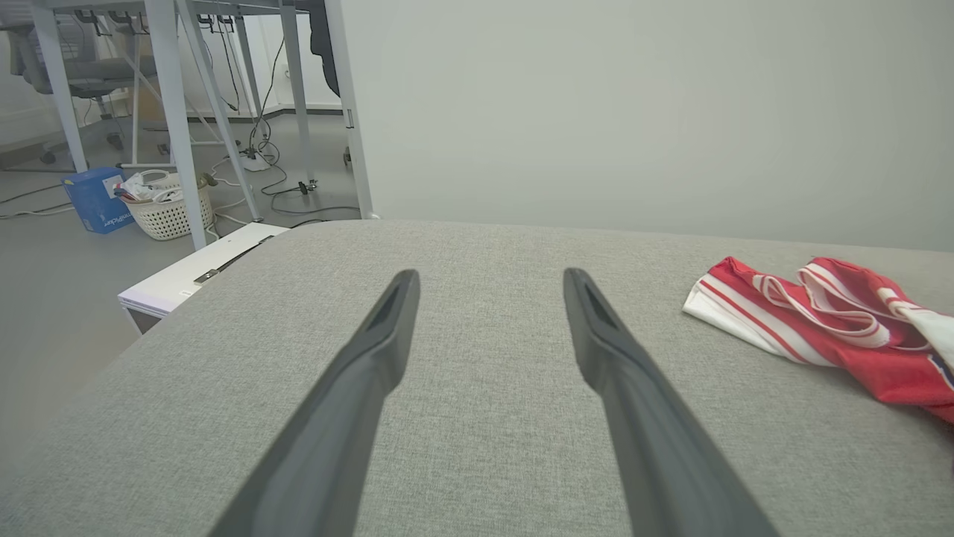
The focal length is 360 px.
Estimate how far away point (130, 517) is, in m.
0.184
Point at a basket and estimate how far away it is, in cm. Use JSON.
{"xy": [162, 215], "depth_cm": 113.3}
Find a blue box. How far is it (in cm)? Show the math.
Position in the image: (95, 199)
Edges: (90, 169), (108, 233)
Span in the image = √((108 − 90)² + (233 − 169)²) = 66 px
True span ≈ 21.7 cm
Depth = focal length × true span ÷ span in the image = 360 × 21.7 ÷ 66 = 118.4 cm
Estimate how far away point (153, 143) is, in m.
2.036
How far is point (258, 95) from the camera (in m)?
2.218
